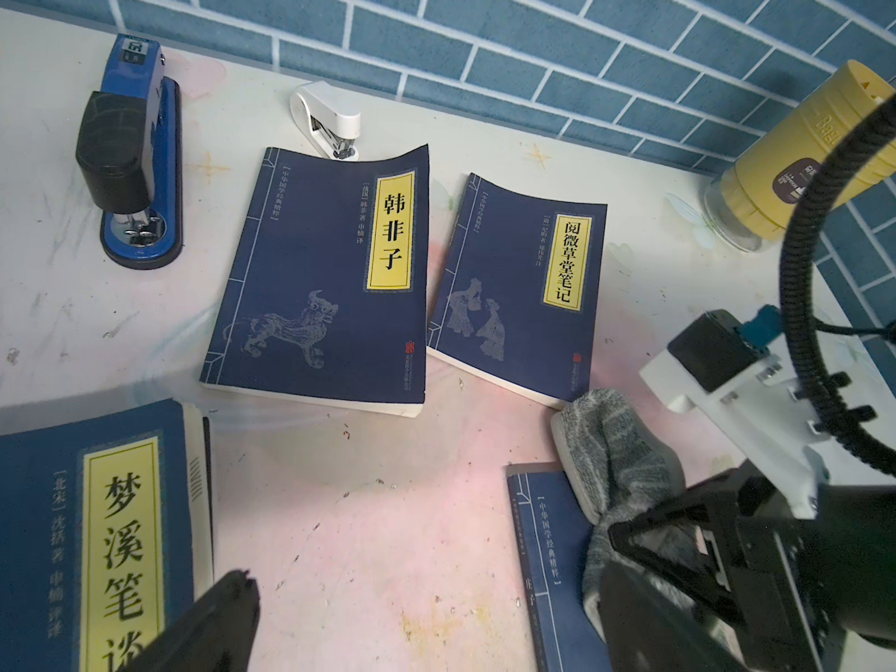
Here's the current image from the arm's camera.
Q1. Would the small white stapler at (325,115) slide through a gap that the book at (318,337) only barely fits through?
(1) no
(2) yes
A1. (2) yes

Q2. If the blue stapler at (127,152) and the book were both pushed leftward across the camera's view, which of the blue stapler at (127,152) or the book would be in the lead?
(1) the blue stapler
(2) the book
A2. (1) the blue stapler

Q3. Hauling the book over to the blue stapler at (127,152), which side of the book is the trailing side, left or right?
(1) right
(2) left
A3. (1) right

Q4. Suppose the lens is sharp at the distance of the blue stapler at (127,152). Is the small white stapler at (325,115) blurry from being in front of the focus or behind the focus?
(1) behind the focus
(2) in front of the focus
A4. (1) behind the focus

Q5. If the ratio of the length of the book to the length of the small white stapler at (325,115) were reported as less than 1, would that be an error?
(1) no
(2) yes
A5. (2) yes

